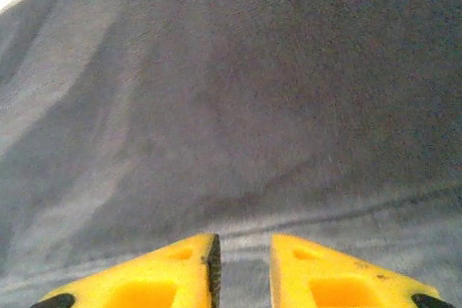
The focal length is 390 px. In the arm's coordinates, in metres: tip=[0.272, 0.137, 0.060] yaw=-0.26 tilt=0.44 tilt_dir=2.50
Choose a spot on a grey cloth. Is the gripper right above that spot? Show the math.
Grey cloth: pixel (308, 51)
Spot straight below the gripper: (299, 167)
Error right in the picture ≈ 0.001 m
Error up in the picture ≈ 0.042 m
Picture right, in the arm's axes = (cos(yaw), sin(yaw)) = (cos(-0.26), sin(-0.26)) = (0.966, -0.257)
Picture up, in the arm's axes = (-sin(yaw), cos(yaw)) = (0.257, 0.966)
Move = error right × picture right + error up × picture up = 0.001 × (0.966, -0.257) + 0.042 × (0.257, 0.966) = (0.012, 0.040) m
Goal = tip + move = (0.272, 0.137) + (0.012, 0.040) = (0.284, 0.177) m
Distance to move = √(0.012² + 0.040²) = 0.042 m
Lined up (within 0.02 m)? 0.042 ≥ 0.02, so no
